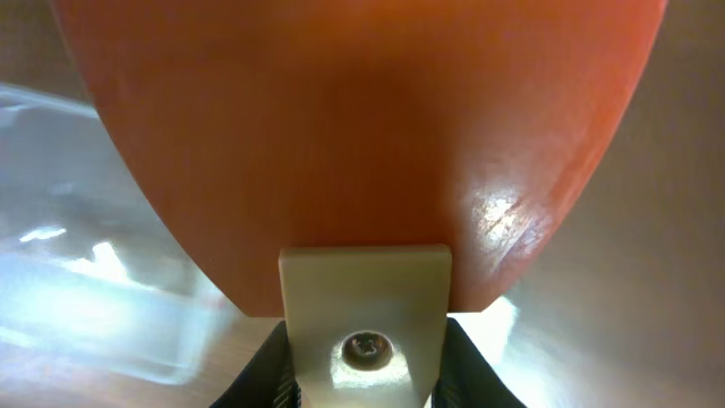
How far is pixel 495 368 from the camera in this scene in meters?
0.332

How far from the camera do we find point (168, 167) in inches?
2.66

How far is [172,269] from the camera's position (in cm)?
36.3

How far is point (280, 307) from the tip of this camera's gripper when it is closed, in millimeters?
27

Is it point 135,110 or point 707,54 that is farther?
point 707,54

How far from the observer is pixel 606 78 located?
60 millimetres

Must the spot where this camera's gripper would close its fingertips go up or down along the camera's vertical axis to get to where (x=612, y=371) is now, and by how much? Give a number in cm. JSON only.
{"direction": "down", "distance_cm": 11.2}

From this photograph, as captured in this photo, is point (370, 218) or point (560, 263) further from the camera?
point (560, 263)

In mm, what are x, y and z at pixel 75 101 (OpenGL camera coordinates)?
(-276, 98, -354)

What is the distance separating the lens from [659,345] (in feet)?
1.015

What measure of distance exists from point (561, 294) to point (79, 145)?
471 millimetres

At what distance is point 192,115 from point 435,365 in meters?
0.063

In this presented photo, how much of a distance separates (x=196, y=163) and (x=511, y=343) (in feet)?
1.102

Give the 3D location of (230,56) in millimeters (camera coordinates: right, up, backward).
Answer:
(-21, 24, -60)

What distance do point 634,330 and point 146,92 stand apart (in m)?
0.390

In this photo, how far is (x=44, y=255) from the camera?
38.2 cm

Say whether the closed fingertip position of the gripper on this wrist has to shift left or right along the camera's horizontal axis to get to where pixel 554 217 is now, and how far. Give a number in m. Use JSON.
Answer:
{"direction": "right", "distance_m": 0.037}

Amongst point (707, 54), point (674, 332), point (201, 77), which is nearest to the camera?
point (201, 77)

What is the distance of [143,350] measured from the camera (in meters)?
0.381

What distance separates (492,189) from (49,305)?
0.494 metres

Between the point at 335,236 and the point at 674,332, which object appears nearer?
the point at 335,236

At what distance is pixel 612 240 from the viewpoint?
0.996 ft

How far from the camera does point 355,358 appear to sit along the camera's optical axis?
0.080m

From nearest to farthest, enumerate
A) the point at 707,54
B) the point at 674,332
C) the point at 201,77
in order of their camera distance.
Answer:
1. the point at 201,77
2. the point at 707,54
3. the point at 674,332

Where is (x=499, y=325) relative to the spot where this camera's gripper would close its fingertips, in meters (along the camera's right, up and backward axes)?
(0.125, -0.075, -0.231)

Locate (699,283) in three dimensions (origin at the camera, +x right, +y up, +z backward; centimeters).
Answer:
(27.9, -6.7, -29.9)

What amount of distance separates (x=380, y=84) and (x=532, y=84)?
0.025 metres
